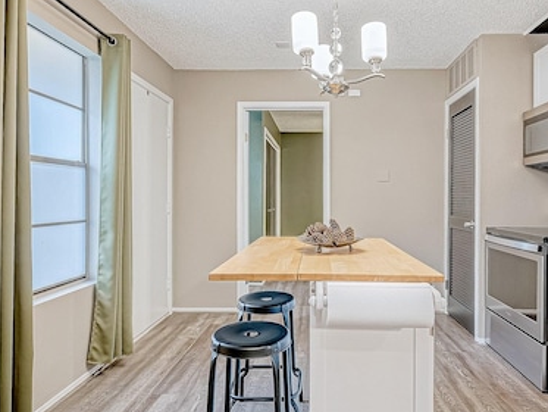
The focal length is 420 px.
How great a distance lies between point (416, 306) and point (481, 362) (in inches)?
74.5

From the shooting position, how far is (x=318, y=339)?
4.95ft

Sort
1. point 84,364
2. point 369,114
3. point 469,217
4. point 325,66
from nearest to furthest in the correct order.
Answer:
1. point 325,66
2. point 84,364
3. point 469,217
4. point 369,114

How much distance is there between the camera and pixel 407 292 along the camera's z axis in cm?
142

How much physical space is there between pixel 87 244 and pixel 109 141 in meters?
0.70

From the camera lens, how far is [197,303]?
4341mm

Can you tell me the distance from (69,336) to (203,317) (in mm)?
1675

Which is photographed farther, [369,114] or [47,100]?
[369,114]

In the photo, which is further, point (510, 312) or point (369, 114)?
point (369, 114)

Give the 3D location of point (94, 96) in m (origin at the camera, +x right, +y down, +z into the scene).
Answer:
(-1.17, -0.73, 2.92)

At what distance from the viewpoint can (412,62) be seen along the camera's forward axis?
3864 mm

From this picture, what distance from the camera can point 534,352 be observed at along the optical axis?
2486mm

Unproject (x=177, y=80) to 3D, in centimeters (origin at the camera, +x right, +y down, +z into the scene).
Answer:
(-95, -127, 433)

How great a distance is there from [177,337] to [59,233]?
1.36 m

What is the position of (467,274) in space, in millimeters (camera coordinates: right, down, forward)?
(1666, 581, 3498)

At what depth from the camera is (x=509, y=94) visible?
317 centimetres

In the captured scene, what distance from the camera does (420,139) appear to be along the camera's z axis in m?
4.06

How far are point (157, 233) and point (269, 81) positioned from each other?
1.81 meters

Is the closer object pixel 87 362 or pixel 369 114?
pixel 87 362

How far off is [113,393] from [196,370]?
508 millimetres

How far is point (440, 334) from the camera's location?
11.2 feet

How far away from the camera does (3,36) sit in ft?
6.07

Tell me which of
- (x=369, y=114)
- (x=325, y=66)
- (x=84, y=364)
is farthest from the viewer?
(x=369, y=114)
